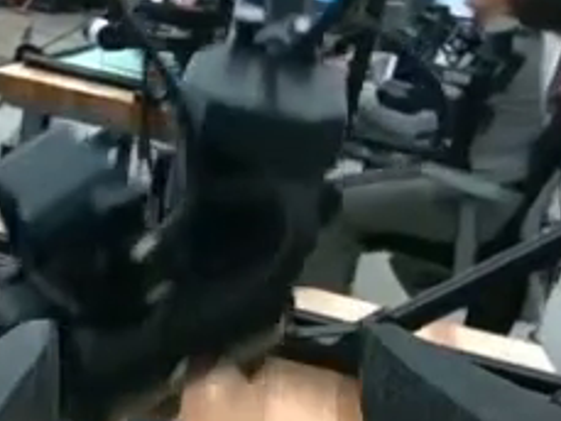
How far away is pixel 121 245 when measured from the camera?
0.842ft

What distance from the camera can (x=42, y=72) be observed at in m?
1.790

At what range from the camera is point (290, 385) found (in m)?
0.681

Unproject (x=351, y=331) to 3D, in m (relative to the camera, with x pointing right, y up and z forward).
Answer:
(0.060, -0.110, 0.734)

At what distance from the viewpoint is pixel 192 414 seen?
595 millimetres

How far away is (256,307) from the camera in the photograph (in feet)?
0.878

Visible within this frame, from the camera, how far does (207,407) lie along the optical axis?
609 mm

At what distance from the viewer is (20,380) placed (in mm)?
80

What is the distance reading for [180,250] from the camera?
10.26 inches

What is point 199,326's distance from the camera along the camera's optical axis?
0.265m

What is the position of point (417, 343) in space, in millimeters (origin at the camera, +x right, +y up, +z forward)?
(16, -16, 101)
